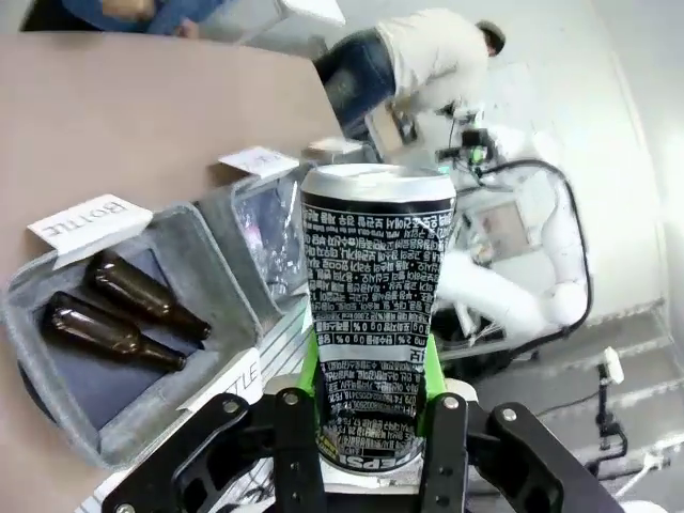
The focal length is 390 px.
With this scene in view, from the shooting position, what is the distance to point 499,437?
0.310 feet

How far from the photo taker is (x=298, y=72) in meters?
1.030

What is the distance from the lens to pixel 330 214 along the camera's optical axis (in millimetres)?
104

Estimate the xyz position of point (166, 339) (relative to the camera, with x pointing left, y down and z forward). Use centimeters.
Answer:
(24.4, 10.7, 49.4)

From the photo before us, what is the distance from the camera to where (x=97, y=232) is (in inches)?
14.33

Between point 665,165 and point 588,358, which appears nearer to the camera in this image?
point 665,165

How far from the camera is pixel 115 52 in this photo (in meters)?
0.502

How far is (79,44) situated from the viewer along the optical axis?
0.438 metres

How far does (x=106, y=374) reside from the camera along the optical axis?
399mm

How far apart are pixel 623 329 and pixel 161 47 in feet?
13.915

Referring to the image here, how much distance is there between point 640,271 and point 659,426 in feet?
5.535

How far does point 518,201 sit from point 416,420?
2.968m

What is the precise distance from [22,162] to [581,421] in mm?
3356

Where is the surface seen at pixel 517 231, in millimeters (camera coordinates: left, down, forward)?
(-1379, -242, 2831)

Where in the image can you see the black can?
(373, 310)

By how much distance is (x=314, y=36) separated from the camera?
3615mm

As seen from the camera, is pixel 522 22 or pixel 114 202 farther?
pixel 522 22

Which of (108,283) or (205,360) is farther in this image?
(205,360)
